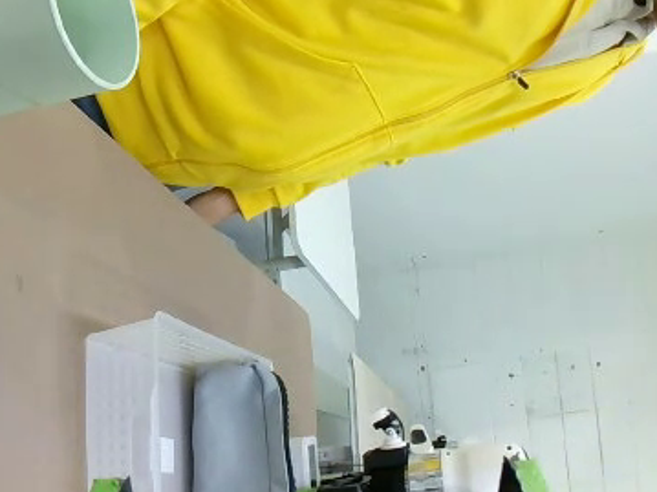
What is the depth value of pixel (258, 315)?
96.5 cm
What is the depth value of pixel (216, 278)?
83.2 cm
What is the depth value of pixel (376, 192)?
295.7 cm
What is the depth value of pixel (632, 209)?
305.6 cm
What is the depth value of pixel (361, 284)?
356.6 cm
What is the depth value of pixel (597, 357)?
313.2 cm
